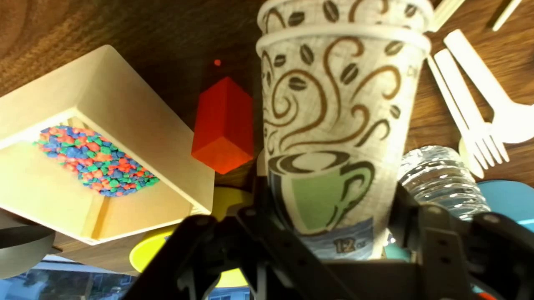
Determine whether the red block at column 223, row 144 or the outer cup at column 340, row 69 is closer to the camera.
Pretty sure it's the outer cup.
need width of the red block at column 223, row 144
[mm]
Approximately 37 mm.
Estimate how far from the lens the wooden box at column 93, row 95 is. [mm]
That's 168 mm.
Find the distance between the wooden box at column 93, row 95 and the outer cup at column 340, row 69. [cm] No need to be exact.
I get 13 cm.
